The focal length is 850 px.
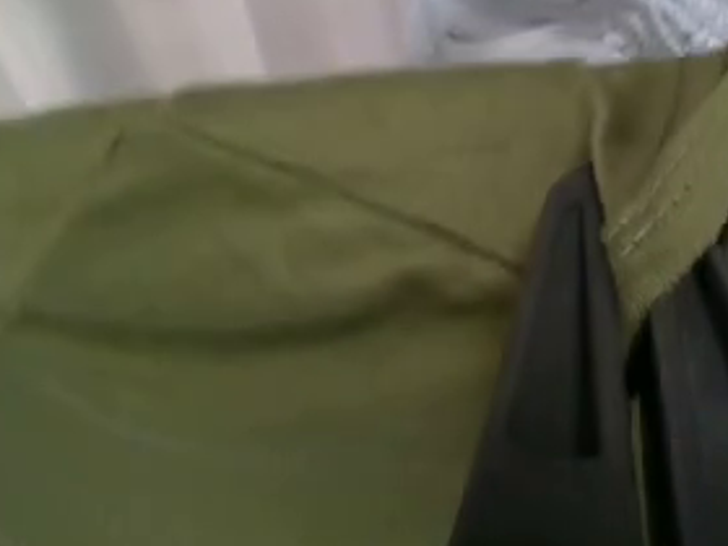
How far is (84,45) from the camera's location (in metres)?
1.05

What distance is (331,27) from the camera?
3.766 ft

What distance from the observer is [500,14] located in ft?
1.81

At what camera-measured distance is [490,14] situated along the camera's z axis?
559 millimetres

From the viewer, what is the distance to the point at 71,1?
101.9 cm

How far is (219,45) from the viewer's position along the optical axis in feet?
3.67

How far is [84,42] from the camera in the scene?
3.456ft

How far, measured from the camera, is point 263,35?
112.1 cm
